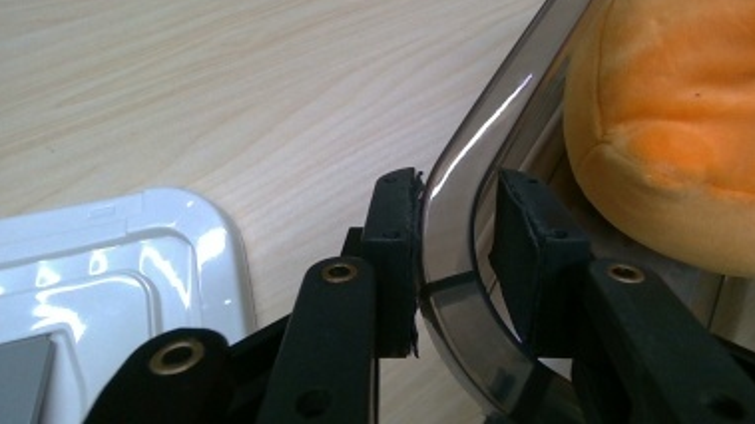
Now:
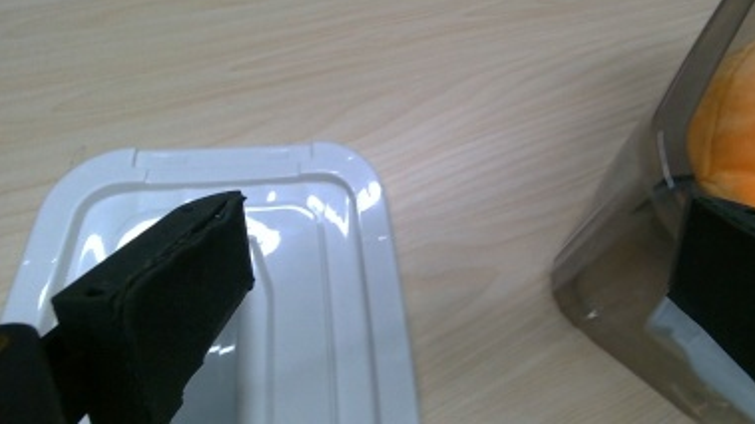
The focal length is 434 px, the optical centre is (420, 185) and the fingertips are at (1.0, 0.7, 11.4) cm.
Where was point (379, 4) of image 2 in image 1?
out of view
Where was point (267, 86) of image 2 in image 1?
[99, 123]
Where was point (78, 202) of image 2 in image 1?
out of view
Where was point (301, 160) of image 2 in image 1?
[131, 214]
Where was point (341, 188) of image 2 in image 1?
[182, 241]
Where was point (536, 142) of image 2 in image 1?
[433, 143]
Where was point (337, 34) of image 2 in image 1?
[188, 43]
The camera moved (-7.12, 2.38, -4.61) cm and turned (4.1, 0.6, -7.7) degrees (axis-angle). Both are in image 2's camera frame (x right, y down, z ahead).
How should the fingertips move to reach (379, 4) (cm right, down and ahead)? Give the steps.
Same point in image 1: out of view, so can't triangulate
Depth ≈ 33.2 cm
Right of the camera = (x − centre x) × depth ÷ focal length = (379 − 420) × 33.2 ÷ 434 = -3.1 cm
Down from the camera = (y − centre y) × depth ÷ focal length = (4 − 185) × 33.2 ÷ 434 = -13.8 cm
From the fingertips = (right, down, depth) − fingertips = (-3.1, -13.8, 33.2) − (1.0, 0.7, 11.4) = (-4.1, -14.5, 21.8) cm
Would the fingertips close on that exact spot? no
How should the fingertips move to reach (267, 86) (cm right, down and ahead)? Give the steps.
Same point in image 1: (99, 123)
Lens distortion: small
Without the rotation = (99, 123) rotated by (-4.1, -0.6, 7.7) degrees = (105, 112)
Disparity in x = 105 − 267 = -162 px
Pixels from centre = 105 − 420 = -315 px
Depth = (focal length × move right − pixels from centre × move ahead) ÷ disparity = (434 × (-7.12) − (-315) × (-4.61)) ÷ (-162) = (-3090.08 − 1452.15) ÷ (-162) = -4542.23 ÷ (-162) = 28.0 cm
Right of the camera = (x − centre x) × depth ÷ focal length = (267 − 420) × 28.0 ÷ 434 = -9.9 cm
Down from the camera = (y − centre y) × depth ÷ focal length = (86 − 185) × 28.0 ÷ 434 = -6.4 cm
From the fingertips = (right, down, depth) − fingertips = (-9.9, -6.4, 28.0) − (1.0, 0.7, 11.4) = (-10.9, -7.1, 16.6) cm
Would the fingertips close on that exact spot? no
